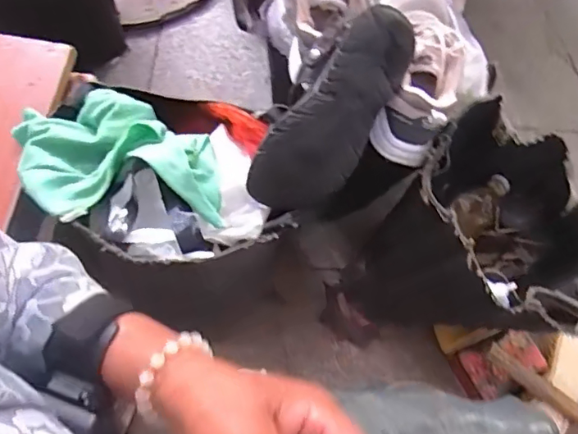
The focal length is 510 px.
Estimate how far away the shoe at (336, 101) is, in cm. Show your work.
Opposite edges: (375, 5), (293, 214)
Real size across the line of sight ≈ 26.4 cm
Size in the image = √((375 - 293)² + (214 - 5)²) = 225 px
Depth = focal length · real size / size in the image = 510 · 26.4 / 225 = 59.8 cm
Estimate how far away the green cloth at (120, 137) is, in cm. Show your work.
Opposite edges: (20, 154), (217, 163)
Real size across the line of sight ≈ 23.5 cm
Size in the image = √((217 - 20)² + (163 - 154)²) = 197 px
Depth = focal length · real size / size in the image = 510 · 23.5 / 197 = 60.8 cm
